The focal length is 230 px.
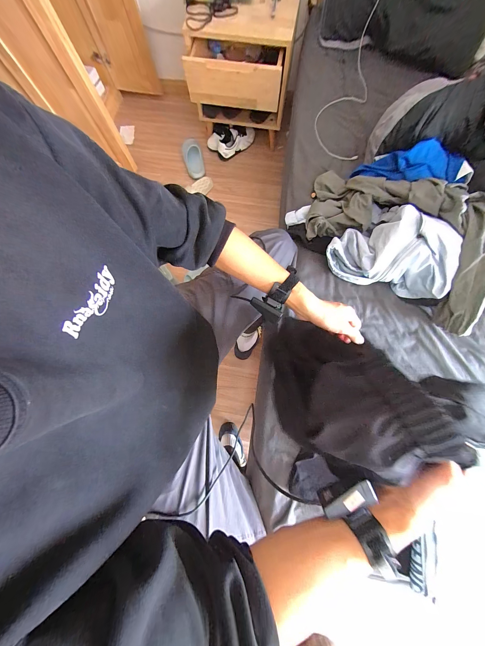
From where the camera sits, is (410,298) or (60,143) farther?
(410,298)

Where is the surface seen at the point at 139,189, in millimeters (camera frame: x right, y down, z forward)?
(-126, -165, 278)

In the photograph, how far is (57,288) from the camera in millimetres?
207

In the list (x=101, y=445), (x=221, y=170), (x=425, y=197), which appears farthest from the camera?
(x=221, y=170)

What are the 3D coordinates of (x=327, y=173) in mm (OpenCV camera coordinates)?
(284, -497, 742)

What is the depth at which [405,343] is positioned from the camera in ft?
2.08

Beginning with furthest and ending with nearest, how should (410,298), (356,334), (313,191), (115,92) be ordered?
(115,92), (313,191), (410,298), (356,334)

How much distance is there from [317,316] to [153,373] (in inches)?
12.00

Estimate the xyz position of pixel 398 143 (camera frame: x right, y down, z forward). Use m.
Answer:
(0.440, -0.503, 0.626)

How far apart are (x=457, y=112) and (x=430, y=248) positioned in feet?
1.20

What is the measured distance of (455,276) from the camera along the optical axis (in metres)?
0.53

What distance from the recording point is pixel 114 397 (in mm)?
300

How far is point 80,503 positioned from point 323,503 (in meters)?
0.28

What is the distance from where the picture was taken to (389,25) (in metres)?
0.81

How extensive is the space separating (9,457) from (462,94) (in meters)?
1.05

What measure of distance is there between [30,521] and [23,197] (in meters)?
0.25

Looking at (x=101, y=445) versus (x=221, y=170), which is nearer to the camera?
(x=101, y=445)

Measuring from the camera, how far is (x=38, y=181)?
0.18 meters

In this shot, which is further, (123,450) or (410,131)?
(410,131)

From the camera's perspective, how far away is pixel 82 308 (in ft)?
0.78

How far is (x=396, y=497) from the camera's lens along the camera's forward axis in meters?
0.30

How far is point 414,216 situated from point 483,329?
395 millimetres

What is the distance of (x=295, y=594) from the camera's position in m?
0.24
